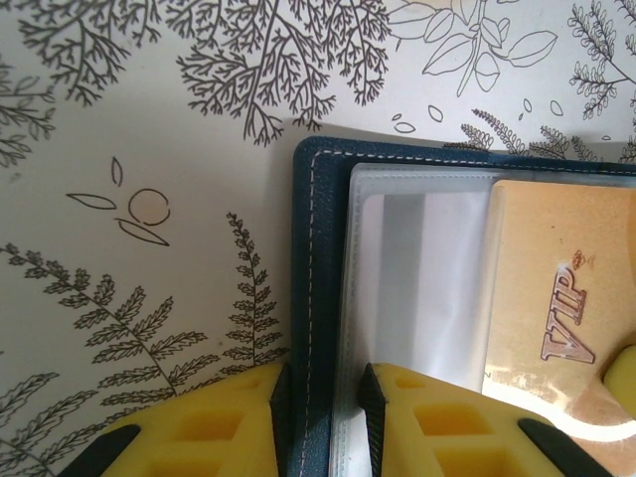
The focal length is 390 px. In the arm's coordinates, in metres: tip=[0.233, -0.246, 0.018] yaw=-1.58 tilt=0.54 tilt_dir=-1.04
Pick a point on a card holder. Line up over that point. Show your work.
Card holder: at (310, 298)
Spot straight below the gripper: (328, 380)
Gap right in the image ≈ -0.004 m
Gap up in the image ≈ 0.022 m
Image right, in the arm's axes = (cos(yaw), sin(yaw)) = (cos(-1.58), sin(-1.58)) = (-0.009, -1.000)
Image up, in the arm's axes = (-sin(yaw), cos(yaw)) = (1.000, -0.009)
Move = gap right * image right + gap up * image up = -0.004 * (-0.009, -1.000) + 0.022 * (1.000, -0.009) = (0.022, 0.004) m
Target = tip + move = (0.233, -0.246) + (0.022, 0.004) = (0.255, -0.242) m
Distance to move = sqrt(0.022^2 + 0.004^2) = 0.022 m
Lined up before the move (within 0.02 m)? 0.022 >= 0.02, so no
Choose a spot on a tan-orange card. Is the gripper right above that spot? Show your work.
Tan-orange card: at (556, 288)
Spot straight below the gripper: (328, 380)
Gap right in the image ≈ 0.075 m
Gap up in the image ≈ 0.014 m
Image right, in the arm's axes = (cos(yaw), sin(yaw)) = (cos(-1.58), sin(-1.58)) = (-0.009, -1.000)
Image up, in the arm's axes = (-sin(yaw), cos(yaw)) = (1.000, -0.009)
Move = gap right * image right + gap up * image up = 0.075 * (-0.009, -1.000) + 0.014 * (1.000, -0.009) = (0.013, -0.075) m
Target = tip + move = (0.233, -0.246) + (0.013, -0.075) = (0.246, -0.321) m
Distance to move = sqrt(0.013^2 + (-0.075)^2) = 0.076 m
Lined up (within 0.02 m)? 0.076 >= 0.02, so no
